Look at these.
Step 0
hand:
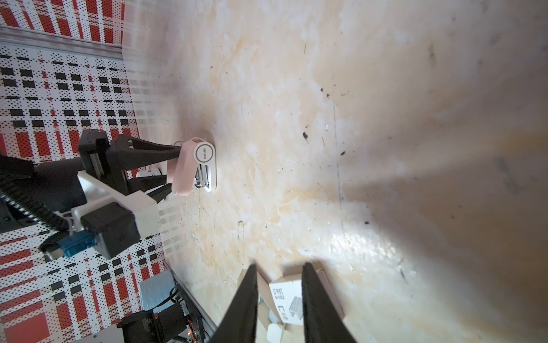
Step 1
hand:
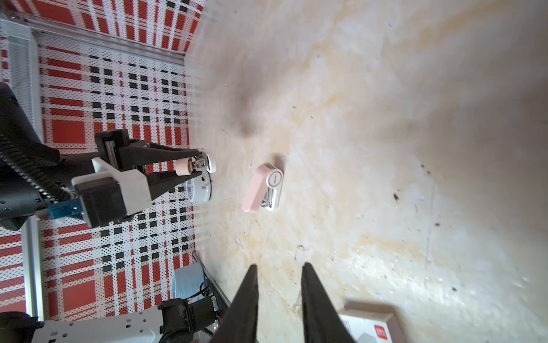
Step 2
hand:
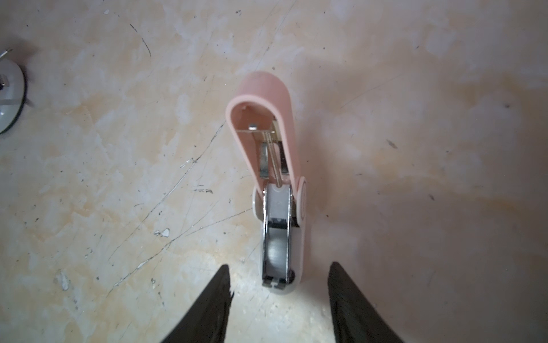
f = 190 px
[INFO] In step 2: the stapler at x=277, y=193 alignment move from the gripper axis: 0.1 cm right, 2.7 cm up
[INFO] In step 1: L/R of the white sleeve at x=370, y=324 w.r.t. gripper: Right
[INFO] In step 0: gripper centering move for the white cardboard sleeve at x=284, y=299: 0.7 cm right, 6.7 cm down
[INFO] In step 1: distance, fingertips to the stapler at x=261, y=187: 16.0 cm
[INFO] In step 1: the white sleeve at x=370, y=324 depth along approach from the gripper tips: 2.3 cm
